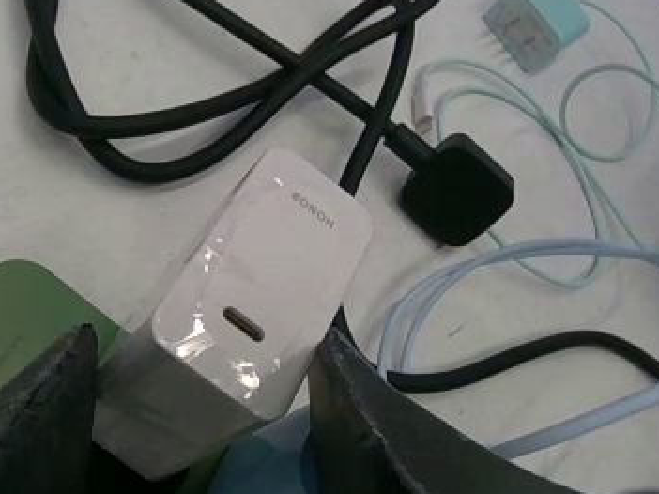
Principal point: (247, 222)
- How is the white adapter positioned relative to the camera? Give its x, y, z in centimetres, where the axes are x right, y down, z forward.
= (-0.5, 2.4, 12.2)
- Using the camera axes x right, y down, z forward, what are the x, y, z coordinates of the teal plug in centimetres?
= (15.1, -10.6, 37.7)
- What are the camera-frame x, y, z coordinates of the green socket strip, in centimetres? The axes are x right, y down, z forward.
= (-5.3, 2.0, 17.0)
